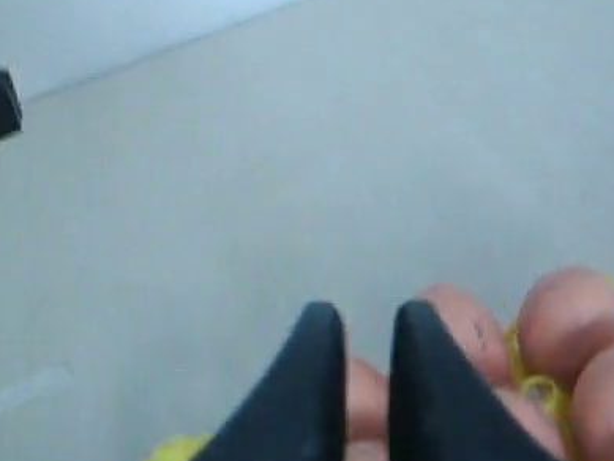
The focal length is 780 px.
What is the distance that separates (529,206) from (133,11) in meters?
0.456

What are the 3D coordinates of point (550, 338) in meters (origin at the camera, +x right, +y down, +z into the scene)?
(0.096, 0.043, 0.306)

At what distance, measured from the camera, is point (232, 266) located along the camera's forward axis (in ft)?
1.624

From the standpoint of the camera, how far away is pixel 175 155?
622mm

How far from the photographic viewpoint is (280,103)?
2.111 feet

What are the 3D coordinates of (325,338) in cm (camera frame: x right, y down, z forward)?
(0.3, 1.4, 10.4)

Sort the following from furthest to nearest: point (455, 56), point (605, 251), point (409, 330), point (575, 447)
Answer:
point (455, 56) → point (605, 251) → point (575, 447) → point (409, 330)

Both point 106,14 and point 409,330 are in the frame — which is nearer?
point 409,330

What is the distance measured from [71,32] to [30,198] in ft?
0.637

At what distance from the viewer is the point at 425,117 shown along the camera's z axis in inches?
22.26

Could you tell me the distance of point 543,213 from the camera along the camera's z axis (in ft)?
1.477

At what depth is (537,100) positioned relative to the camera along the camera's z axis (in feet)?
1.783

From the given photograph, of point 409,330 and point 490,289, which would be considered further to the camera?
point 490,289

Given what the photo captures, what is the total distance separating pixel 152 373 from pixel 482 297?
0.184 m

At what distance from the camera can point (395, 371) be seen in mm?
95

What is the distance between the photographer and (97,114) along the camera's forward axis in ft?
2.362

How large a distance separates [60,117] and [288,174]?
0.932 ft

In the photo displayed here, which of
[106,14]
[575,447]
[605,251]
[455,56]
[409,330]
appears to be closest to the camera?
[409,330]

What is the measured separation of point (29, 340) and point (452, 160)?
0.286 metres

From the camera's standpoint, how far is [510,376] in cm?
31.4

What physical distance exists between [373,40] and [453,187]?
0.245 meters

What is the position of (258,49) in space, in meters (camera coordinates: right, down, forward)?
(-0.047, -0.173, 0.739)

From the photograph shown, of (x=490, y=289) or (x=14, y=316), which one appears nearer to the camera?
(x=490, y=289)
